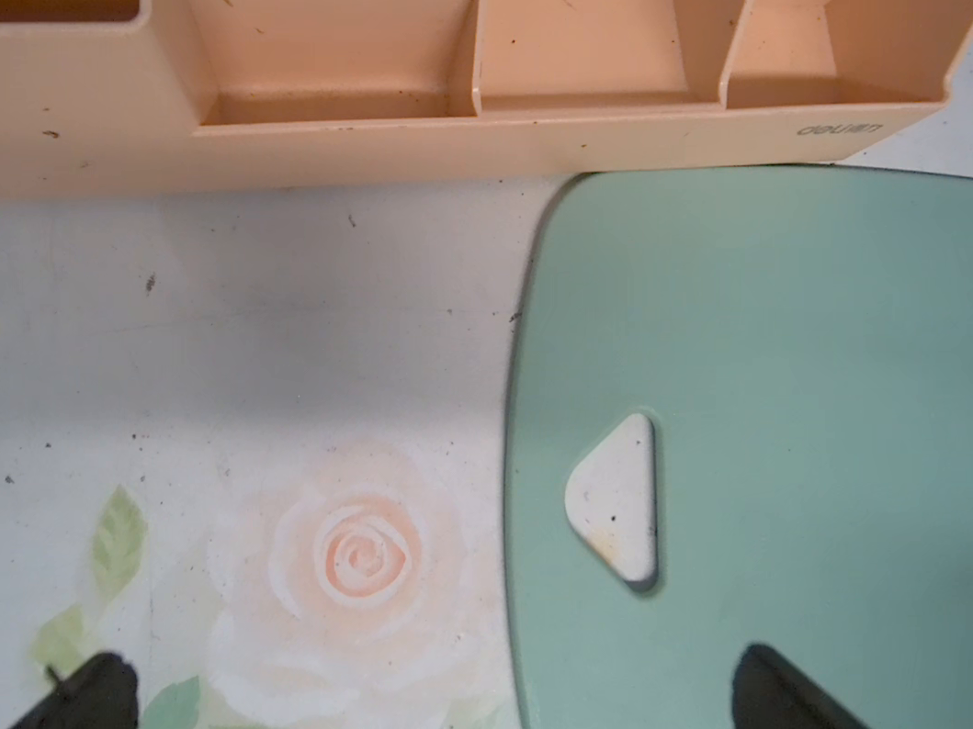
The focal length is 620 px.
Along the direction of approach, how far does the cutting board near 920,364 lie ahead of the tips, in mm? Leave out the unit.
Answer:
143
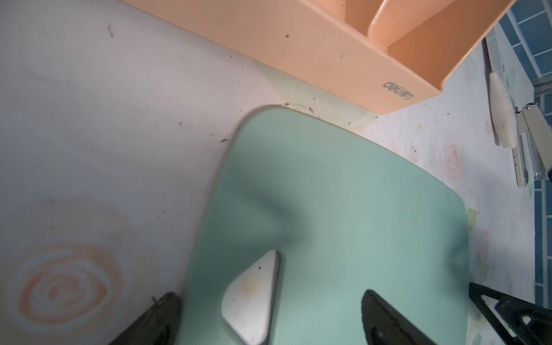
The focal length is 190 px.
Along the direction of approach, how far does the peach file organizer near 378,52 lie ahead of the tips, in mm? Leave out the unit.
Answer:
55
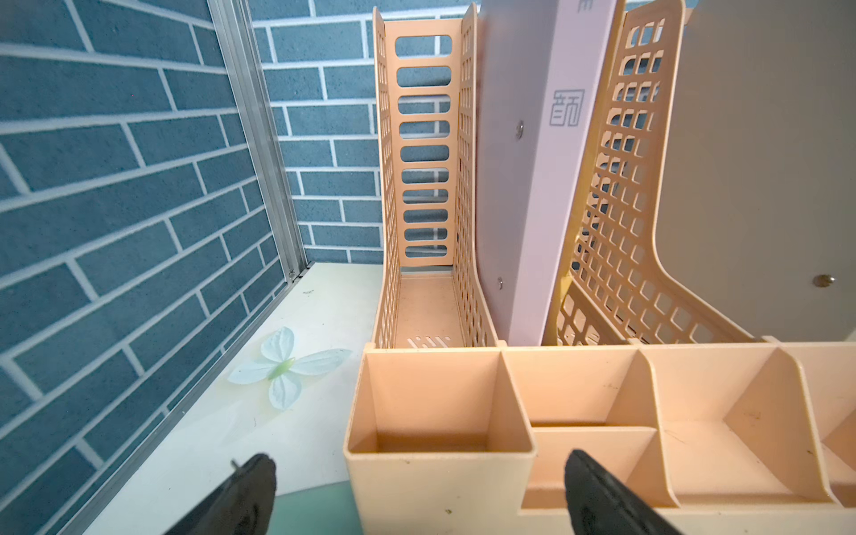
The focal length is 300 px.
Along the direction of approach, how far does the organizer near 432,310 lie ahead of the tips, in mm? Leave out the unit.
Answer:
253
